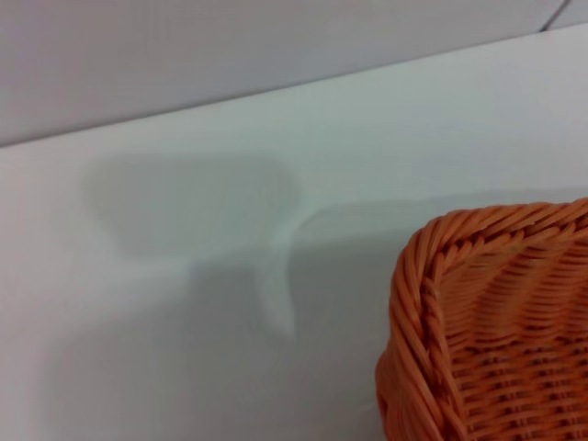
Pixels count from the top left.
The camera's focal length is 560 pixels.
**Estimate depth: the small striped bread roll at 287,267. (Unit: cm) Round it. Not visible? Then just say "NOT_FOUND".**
NOT_FOUND

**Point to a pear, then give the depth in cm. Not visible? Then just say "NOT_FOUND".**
NOT_FOUND

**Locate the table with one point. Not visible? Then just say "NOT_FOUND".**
185,304

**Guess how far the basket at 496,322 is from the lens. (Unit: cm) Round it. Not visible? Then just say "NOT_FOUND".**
27

